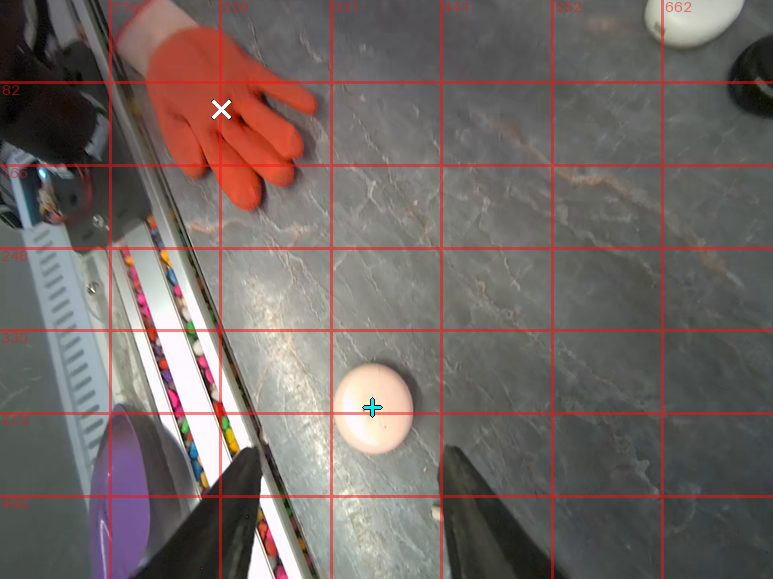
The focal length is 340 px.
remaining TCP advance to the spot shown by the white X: 0.224 metres.
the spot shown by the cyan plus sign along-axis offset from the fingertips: 0.085 metres.
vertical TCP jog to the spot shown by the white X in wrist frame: Up: 0.077 metres.
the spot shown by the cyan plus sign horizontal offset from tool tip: Right: 0.016 metres.
